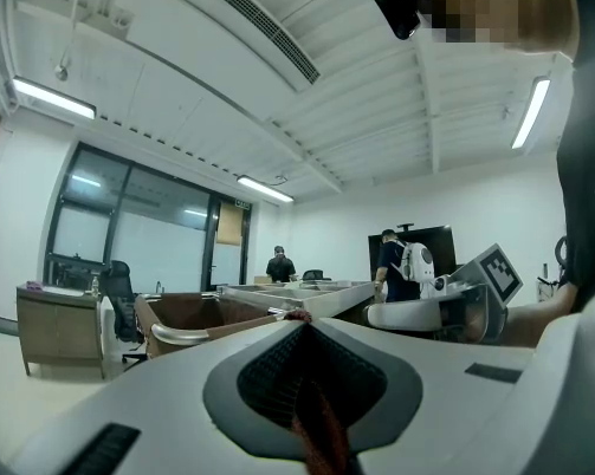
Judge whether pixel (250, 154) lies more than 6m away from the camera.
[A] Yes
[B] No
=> [B] No
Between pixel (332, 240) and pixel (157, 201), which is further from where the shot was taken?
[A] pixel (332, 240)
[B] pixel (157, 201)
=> [A] pixel (332, 240)
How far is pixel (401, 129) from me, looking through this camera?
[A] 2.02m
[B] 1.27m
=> [A] 2.02m
